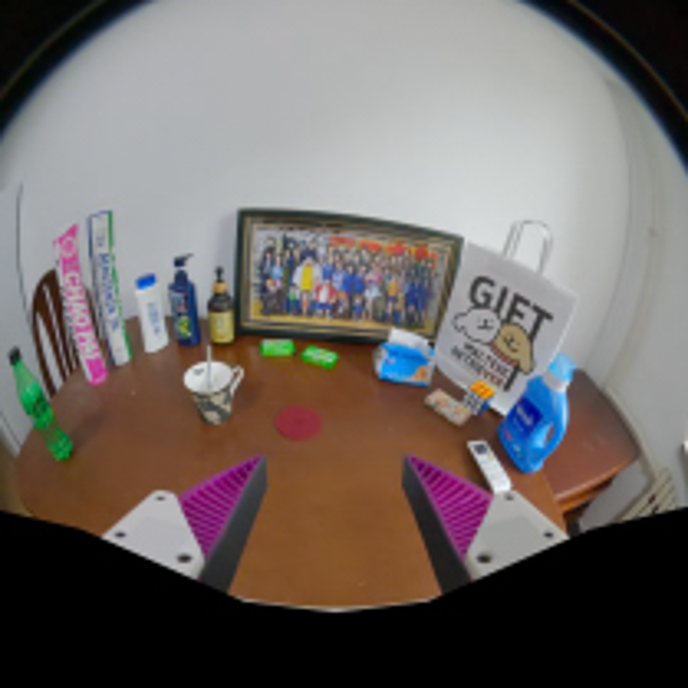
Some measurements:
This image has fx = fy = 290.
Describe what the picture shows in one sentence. A gripper with purple ribbed inner surfaces reaches over a brown wooden table holding bottles, a mug, a framed group photo, a gift bag and other household items.
depth from camera for the brown wooden table @ (330, 462) Roughly 477 mm
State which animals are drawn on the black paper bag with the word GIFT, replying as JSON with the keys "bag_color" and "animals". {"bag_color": "white, not black", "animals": "dogs"}
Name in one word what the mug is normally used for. Drinking
In terms of distance from the camera, does the white bag marked GIFT @ (505, 324) exceed the point at (426, 350)? (yes/no) No
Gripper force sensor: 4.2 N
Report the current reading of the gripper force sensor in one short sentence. The gripper force sensor reads 4.2 N.
